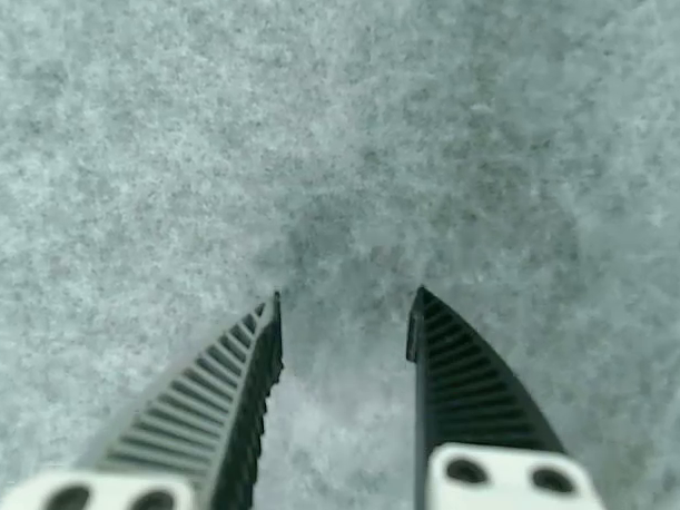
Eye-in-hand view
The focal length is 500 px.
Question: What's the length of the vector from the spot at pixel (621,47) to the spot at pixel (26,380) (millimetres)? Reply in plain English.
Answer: It comes to 178 millimeters.

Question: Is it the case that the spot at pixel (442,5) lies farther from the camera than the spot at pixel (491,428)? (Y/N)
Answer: Y.

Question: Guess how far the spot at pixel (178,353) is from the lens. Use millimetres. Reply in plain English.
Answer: The spot at pixel (178,353) sits about 132 millimeters away.

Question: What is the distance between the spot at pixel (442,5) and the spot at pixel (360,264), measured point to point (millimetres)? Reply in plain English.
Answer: Close to 68 millimeters.

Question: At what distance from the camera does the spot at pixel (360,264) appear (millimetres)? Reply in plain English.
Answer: Somewhere near 136 millimeters.

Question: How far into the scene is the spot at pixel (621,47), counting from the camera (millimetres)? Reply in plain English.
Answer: Approximately 132 millimeters.

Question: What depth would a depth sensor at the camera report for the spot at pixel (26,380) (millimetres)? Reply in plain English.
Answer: It's 133 millimeters away.

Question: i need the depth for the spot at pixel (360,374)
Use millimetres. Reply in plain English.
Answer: 141 millimeters, roughly.

